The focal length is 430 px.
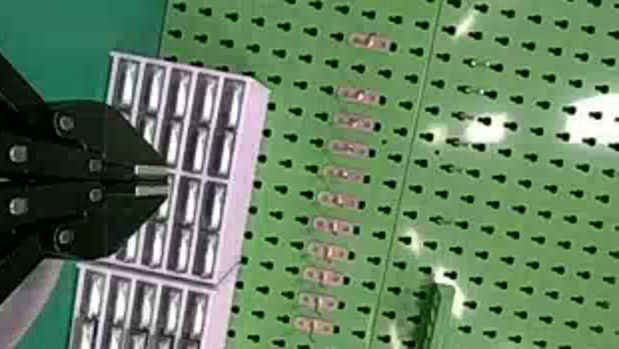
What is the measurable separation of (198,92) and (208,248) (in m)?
0.242

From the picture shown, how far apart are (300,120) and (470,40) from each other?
0.343 metres

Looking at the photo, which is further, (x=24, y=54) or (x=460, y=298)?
(x=460, y=298)

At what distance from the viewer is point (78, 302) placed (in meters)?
0.705

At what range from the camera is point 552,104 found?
0.761 m

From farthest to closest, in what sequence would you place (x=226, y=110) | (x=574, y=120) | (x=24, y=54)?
(x=574, y=120)
(x=226, y=110)
(x=24, y=54)

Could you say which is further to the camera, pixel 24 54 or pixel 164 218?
pixel 164 218

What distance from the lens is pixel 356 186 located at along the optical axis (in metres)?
0.806

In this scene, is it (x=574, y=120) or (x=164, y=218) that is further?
(x=574, y=120)

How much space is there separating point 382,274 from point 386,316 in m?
0.088

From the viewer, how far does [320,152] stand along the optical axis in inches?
31.83

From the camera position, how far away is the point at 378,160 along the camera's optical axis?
2.621ft

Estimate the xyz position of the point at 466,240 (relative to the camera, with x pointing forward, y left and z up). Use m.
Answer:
(0.793, -0.297, -0.124)

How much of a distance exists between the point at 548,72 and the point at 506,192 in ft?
0.760

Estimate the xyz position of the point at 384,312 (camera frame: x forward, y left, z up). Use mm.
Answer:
(818, -145, -265)

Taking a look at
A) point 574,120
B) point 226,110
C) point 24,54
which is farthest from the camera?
point 574,120

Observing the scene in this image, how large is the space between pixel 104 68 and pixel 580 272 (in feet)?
2.956

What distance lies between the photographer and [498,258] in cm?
79.0

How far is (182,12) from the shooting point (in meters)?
0.817

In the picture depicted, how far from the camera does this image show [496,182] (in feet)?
2.562

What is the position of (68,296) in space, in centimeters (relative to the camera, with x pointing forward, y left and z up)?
(69.5, 37.5, -19.1)

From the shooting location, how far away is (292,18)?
79.6 centimetres

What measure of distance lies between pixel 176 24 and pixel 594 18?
0.764 meters
